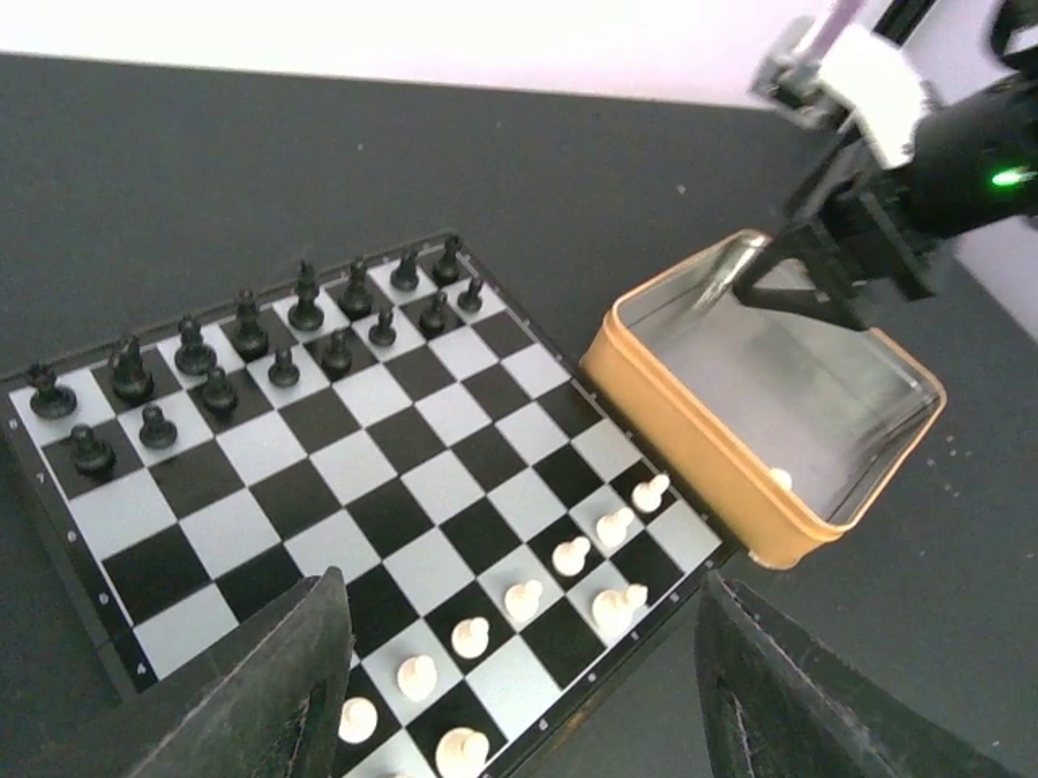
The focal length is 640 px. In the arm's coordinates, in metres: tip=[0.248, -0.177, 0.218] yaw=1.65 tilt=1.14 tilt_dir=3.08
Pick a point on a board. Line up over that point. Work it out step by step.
Board: pixel (433, 470)
Going straight down, the gripper lands at: (378, 777)
Offset right in the image ≈ 0.008 m
Offset up in the image ≈ 0.137 m
Image right, in the arm's axes = (cos(yaw), sin(yaw)) = (cos(1.65), sin(1.65)) = (-0.079, 0.997)
Image up, in the arm's axes = (-sin(yaw), cos(yaw)) = (-0.997, -0.079)
Move = offset right × image right + offset up × image up = 0.008 × (-0.079, 0.997) + 0.137 × (-0.997, -0.079) = (-0.137, -0.003) m
Target = tip + move = (0.248, -0.177) + (-0.137, -0.003) = (0.111, -0.180) m
Distance to move = √((-0.137)² + (-0.003)²) = 0.137 m
Lined up before moving (within 0.02 m)? 0.137 ≥ 0.02, so no
